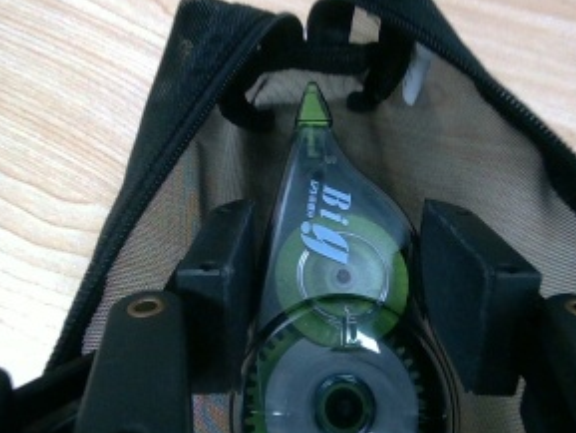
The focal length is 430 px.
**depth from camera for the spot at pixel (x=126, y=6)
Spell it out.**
One hundred ninety-one millimetres

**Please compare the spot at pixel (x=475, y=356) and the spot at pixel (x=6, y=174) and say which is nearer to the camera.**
The spot at pixel (x=475, y=356)

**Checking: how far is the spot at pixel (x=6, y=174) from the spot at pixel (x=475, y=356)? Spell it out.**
One hundred seventy-seven millimetres

